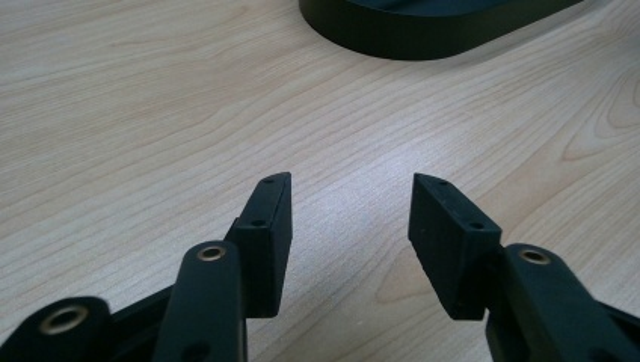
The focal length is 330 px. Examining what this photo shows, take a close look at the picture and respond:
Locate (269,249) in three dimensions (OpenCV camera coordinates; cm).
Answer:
(-1.2, 1.6, 7.5)

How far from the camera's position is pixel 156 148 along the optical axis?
0.553 ft

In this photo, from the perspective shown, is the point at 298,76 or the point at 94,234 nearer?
the point at 94,234

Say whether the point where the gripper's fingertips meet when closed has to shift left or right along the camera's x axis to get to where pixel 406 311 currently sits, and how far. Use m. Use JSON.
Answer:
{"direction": "right", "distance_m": 0.024}

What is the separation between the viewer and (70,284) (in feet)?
0.424

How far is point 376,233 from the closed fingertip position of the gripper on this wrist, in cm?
4.0

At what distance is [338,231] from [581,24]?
0.845 feet

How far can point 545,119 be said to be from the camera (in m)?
0.189

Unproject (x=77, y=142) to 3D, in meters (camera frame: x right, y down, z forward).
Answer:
(-0.126, -0.020, 0.169)

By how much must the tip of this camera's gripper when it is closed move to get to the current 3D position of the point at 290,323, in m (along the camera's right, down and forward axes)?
(-0.021, 0.047, 0.011)

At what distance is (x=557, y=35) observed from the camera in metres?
0.238

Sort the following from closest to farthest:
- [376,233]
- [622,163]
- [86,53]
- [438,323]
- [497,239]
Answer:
1. [497,239]
2. [438,323]
3. [376,233]
4. [622,163]
5. [86,53]

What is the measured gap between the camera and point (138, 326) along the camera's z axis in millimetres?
64

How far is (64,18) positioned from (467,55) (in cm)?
28.1

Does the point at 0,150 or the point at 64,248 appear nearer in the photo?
the point at 64,248

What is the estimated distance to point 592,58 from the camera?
224 mm

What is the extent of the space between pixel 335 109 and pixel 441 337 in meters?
0.126

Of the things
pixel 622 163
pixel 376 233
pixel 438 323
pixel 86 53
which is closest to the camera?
pixel 438 323

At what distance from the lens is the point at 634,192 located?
163 mm

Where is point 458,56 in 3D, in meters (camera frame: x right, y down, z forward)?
(0.093, -0.084, 0.220)

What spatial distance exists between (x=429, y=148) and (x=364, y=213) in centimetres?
5.5

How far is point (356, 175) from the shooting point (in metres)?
0.163

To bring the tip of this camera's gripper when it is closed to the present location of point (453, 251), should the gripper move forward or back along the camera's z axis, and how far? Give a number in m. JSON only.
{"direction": "back", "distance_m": 0.038}

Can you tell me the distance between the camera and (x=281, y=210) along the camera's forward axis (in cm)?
8.7

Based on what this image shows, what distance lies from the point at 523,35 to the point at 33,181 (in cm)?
31.4

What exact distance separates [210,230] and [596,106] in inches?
9.13
